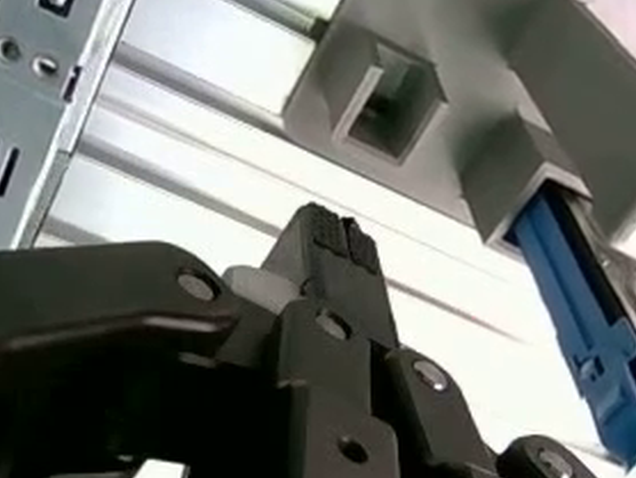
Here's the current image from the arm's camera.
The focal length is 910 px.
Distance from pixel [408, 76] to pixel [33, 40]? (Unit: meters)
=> 0.191 m.
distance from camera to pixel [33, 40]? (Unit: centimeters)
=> 15.7 cm.
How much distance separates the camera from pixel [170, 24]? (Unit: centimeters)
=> 33.2 cm.
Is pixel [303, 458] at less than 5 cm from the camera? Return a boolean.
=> False
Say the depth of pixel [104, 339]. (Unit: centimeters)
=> 9.8 cm.
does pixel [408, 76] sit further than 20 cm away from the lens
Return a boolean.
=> True
